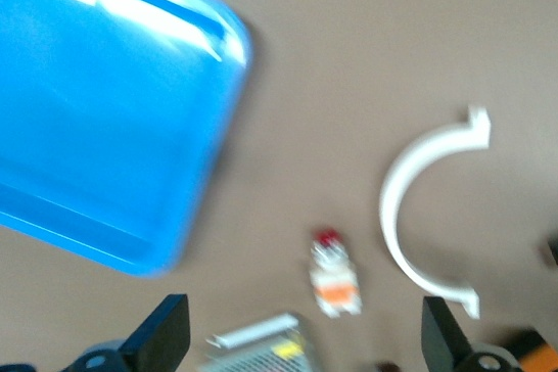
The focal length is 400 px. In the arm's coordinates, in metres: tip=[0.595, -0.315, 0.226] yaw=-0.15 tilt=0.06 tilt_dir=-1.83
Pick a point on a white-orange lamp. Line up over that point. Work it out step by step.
White-orange lamp: at (334, 276)
Going straight down, the gripper lands at: (321, 197)
Gap right in the picture ~ 0.012 m
Gap up in the picture ~ -0.072 m
Picture right, in the arm's axes = (cos(yaw), sin(yaw)) = (cos(-0.15), sin(-0.15)) = (0.989, -0.149)
Picture up, in the arm's axes = (-sin(yaw), cos(yaw)) = (0.149, 0.989)
Move = gap right * picture right + gap up * picture up = 0.012 * (0.989, -0.149) + (-0.072) * (0.149, 0.989) = (0.001, -0.073) m
Target = tip + move = (0.595, -0.315) + (0.001, -0.073) = (0.596, -0.388) m
Length of the move = sqrt(0.001**2 + (-0.073)**2) = 0.073 m
Lined up before the move (within 0.02 m)? 0.073 >= 0.02, so no
